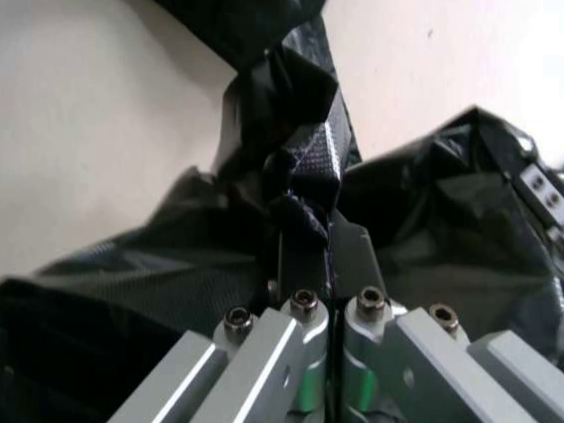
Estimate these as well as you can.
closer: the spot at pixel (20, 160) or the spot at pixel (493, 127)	spot at pixel (493, 127)
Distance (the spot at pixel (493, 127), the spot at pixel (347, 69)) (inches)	13.8
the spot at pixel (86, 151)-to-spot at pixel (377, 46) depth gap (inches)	5.2
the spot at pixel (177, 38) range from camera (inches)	14.1
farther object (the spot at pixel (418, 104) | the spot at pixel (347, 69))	spot at pixel (418, 104)
